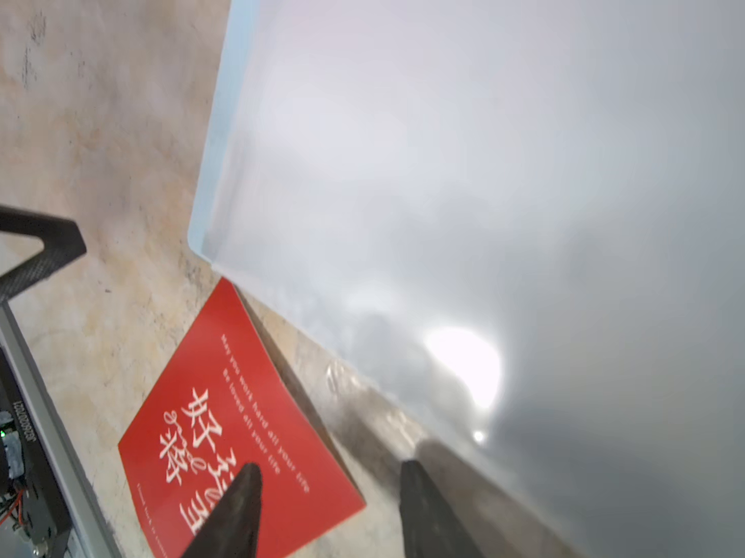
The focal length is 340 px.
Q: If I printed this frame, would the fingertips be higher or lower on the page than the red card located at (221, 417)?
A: lower
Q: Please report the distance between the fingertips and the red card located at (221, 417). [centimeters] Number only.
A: 6.4
